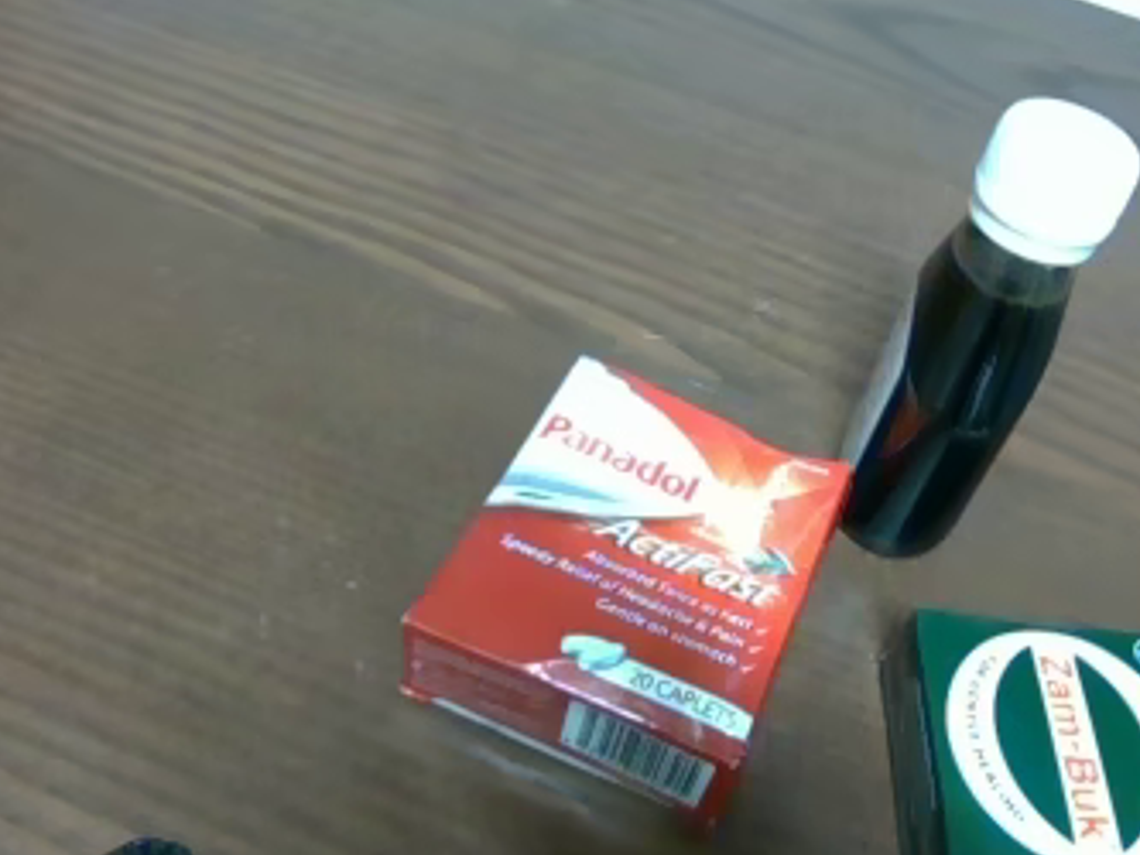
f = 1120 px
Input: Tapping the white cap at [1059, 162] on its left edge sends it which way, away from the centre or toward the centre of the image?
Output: Away from the centre
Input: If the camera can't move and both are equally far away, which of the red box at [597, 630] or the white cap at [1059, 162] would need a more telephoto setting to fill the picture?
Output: The white cap
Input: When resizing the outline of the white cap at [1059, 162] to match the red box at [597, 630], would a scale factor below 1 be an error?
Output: Yes
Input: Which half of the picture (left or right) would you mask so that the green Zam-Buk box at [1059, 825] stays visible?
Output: Left
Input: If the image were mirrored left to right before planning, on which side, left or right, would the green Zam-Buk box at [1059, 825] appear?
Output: Left
